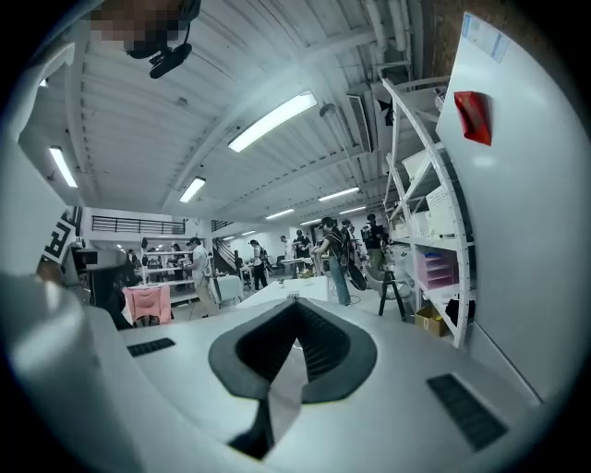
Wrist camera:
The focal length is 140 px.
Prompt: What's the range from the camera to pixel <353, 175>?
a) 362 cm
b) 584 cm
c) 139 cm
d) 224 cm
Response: a) 362 cm

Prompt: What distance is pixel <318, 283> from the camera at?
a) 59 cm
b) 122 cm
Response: b) 122 cm

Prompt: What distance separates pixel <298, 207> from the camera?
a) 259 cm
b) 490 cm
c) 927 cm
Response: b) 490 cm

